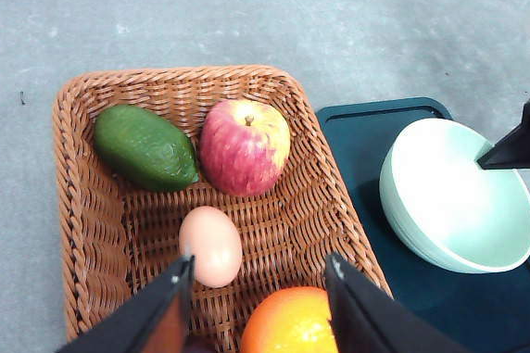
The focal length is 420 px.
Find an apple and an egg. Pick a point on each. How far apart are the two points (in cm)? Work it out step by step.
Apple: pixel (245, 144), depth ≈ 30.0 cm
Egg: pixel (209, 235), depth ≈ 29.1 cm
Difference in the image plane ≈ 6.8 cm
Depth difference = 30.0 - 29.1 = 0.9 cm
Straight-line distance = sqrt(difference in the image plane^2 + depth difference^2) = sqrt(6.8^2 + 0.9^2) = 6.9 cm
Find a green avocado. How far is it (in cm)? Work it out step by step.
Location: (142, 146)
Opposite edges: (96, 119), (198, 180)
Size in the image = sqrt((198 - 96)^2 + (180 - 119)^2) = 119 px
True size ≈ 8.7 cm
Distance = focal length * true size / size in the image = 420 * 8.7 / 119 = 30.7 cm
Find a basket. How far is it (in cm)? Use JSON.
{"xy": [119, 228], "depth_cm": 31.2}
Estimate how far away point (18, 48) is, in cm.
40.1
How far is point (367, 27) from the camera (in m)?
0.535
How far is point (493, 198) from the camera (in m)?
0.385
